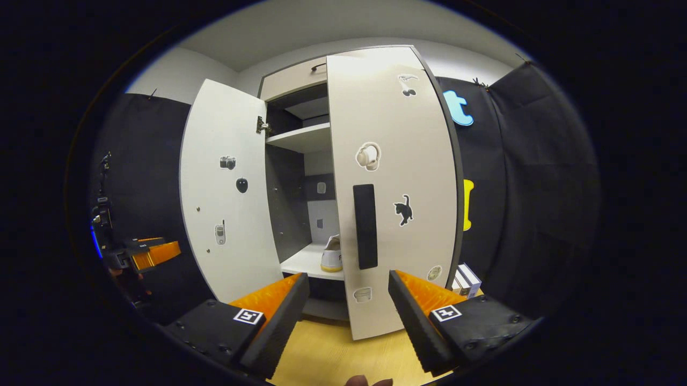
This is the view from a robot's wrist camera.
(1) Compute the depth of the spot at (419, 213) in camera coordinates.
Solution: 32 cm.
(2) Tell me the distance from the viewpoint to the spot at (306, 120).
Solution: 68 cm.
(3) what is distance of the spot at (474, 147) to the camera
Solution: 71 cm.
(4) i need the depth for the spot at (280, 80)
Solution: 39 cm.
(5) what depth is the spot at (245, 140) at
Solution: 36 cm.
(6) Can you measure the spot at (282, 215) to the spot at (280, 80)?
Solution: 50 cm.
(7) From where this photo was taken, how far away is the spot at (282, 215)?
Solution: 54 cm.
